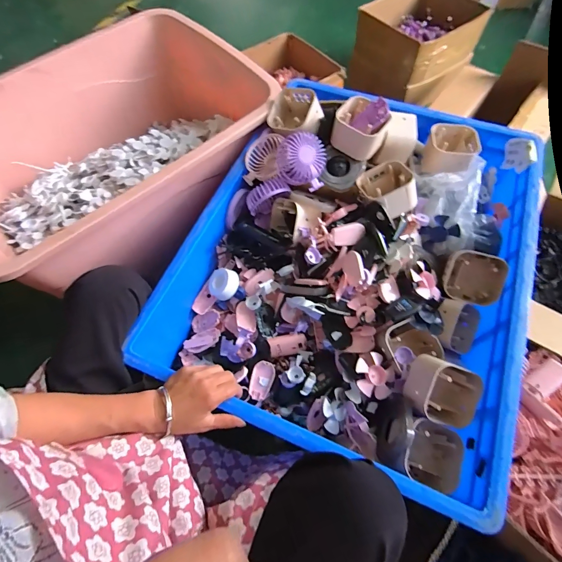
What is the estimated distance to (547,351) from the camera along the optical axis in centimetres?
64.8

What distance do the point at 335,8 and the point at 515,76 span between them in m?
1.371

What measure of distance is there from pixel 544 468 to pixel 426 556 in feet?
1.041

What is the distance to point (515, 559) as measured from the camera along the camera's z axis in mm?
483

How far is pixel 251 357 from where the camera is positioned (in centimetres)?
57.7

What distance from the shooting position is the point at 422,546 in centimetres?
45.0

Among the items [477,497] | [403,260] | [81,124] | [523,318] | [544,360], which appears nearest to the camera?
[477,497]

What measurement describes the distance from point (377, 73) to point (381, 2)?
0.807 feet

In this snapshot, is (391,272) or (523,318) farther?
(391,272)

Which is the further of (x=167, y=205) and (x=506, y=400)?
(x=167, y=205)

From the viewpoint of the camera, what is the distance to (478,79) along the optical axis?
3.444 feet

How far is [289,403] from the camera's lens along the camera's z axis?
0.584 meters

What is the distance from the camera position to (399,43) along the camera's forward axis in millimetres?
1024

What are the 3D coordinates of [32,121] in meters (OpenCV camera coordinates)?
(-0.613, -0.393, 0.796)

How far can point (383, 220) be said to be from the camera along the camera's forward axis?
0.577 m

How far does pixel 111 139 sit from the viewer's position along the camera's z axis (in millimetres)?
929

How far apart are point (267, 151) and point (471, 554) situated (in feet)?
2.569

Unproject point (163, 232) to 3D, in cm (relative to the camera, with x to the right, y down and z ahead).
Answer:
(-25.3, -10.4, 69.4)

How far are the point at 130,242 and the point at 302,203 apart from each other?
34.7 centimetres

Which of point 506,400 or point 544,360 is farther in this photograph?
point 544,360

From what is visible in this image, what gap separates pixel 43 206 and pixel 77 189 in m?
0.082

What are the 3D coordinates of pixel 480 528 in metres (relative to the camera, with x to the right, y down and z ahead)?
(0.228, 0.284, 0.370)

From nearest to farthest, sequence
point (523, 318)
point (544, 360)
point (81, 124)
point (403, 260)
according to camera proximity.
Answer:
point (523, 318) → point (403, 260) → point (544, 360) → point (81, 124)
